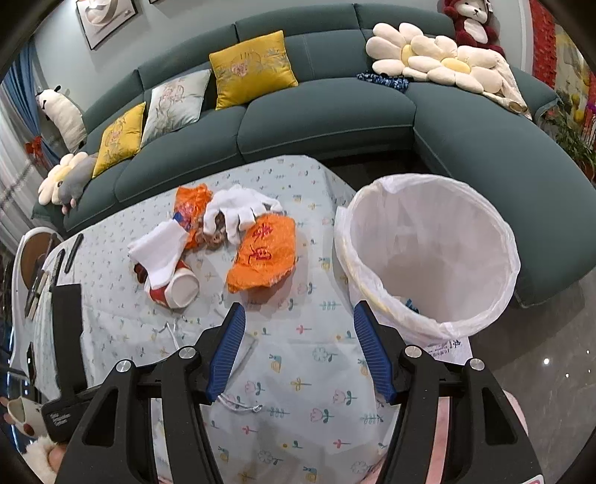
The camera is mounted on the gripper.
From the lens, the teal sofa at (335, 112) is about 71 cm away.
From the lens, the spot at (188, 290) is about 29 cm away.
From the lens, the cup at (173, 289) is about 27 cm away.
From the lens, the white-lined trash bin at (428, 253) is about 40 cm away.
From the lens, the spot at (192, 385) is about 6 cm away.
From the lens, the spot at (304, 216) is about 35 cm away.
